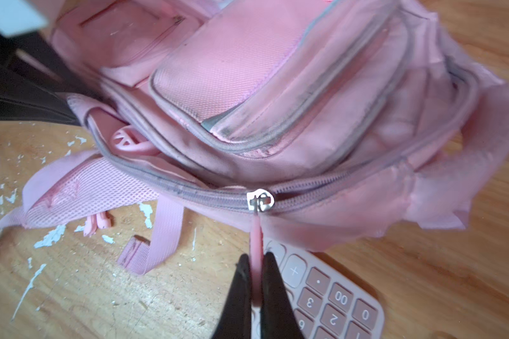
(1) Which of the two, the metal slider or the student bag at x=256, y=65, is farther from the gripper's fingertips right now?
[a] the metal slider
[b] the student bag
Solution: [b] the student bag
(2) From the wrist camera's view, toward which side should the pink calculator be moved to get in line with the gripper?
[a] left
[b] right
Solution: [a] left
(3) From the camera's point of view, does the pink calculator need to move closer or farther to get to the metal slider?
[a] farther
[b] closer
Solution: [b] closer
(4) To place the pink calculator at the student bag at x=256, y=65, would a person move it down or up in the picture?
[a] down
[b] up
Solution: [b] up
